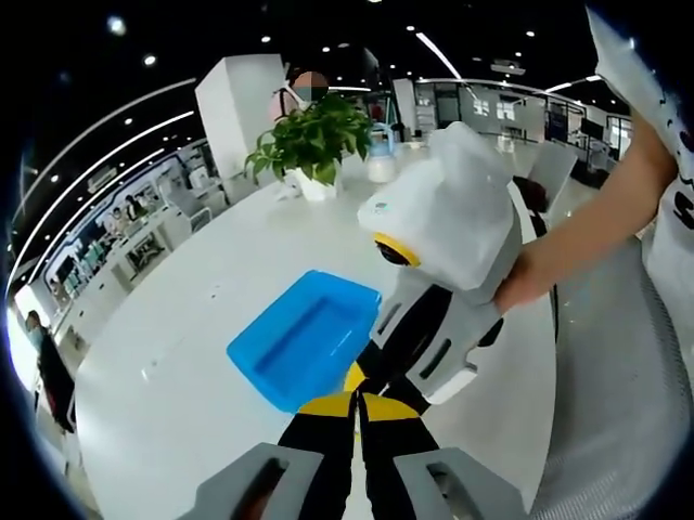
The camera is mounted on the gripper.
Which is farther out, the surface at column 256, row 341 or the surface at column 266, row 246?
Answer: the surface at column 266, row 246
The surface at column 474, row 128 is how far from the camera?
Answer: 408.5 centimetres
From where the camera stands, is the surface at column 170, row 262 or the surface at column 239, row 168 closer?
Answer: the surface at column 170, row 262
Tell me: the surface at column 444, row 459 or the surface at column 392, row 178, which is nearer the camera?
Answer: the surface at column 444, row 459
I'm wondering how far the surface at column 266, row 246 is from the surface at column 239, row 168.
Answer: 284.5 centimetres
